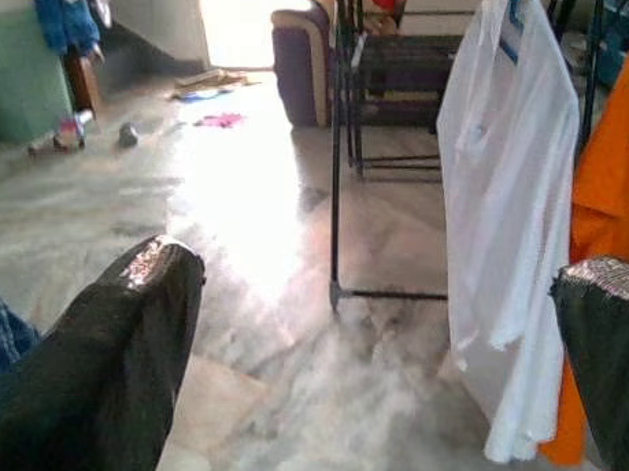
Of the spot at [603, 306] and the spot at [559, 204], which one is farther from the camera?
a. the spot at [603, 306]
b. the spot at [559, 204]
b
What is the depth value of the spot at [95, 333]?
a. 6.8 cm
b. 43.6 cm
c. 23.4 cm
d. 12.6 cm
a
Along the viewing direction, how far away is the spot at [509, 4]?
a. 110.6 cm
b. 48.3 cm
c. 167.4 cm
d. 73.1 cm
d
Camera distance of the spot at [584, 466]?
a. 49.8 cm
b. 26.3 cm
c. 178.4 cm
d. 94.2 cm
d
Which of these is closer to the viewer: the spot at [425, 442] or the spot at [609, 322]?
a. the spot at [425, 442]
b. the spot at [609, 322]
b
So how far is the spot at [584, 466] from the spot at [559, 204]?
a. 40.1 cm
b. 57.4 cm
b
